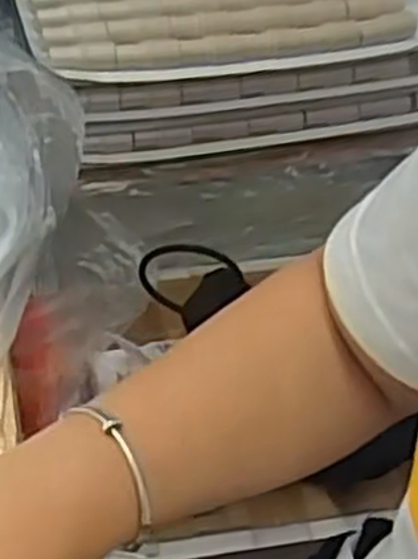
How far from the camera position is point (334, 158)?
3.082 feet

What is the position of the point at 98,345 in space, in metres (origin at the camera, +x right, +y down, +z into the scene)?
(-0.101, 0.059, 0.832)

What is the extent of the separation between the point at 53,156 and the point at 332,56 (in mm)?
371

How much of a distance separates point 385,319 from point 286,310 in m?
0.067

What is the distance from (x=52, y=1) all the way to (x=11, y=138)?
30.9 centimetres

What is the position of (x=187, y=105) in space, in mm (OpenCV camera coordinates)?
(-21, -163, 851)

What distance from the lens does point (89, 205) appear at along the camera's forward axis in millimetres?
891

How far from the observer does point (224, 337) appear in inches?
16.02

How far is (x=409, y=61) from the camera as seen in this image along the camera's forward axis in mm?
890

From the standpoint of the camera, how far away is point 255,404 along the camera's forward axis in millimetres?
395

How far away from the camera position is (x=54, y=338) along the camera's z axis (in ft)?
2.406

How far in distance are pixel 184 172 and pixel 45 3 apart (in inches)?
8.25

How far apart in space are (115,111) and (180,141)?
78 millimetres

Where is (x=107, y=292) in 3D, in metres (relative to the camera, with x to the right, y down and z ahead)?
(-0.086, 0.010, 0.772)

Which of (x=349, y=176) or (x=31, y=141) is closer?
(x=31, y=141)

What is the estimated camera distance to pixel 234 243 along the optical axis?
101.8 cm

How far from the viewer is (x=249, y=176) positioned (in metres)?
0.916

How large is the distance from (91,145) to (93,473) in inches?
21.57

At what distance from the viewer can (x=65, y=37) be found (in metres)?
0.790
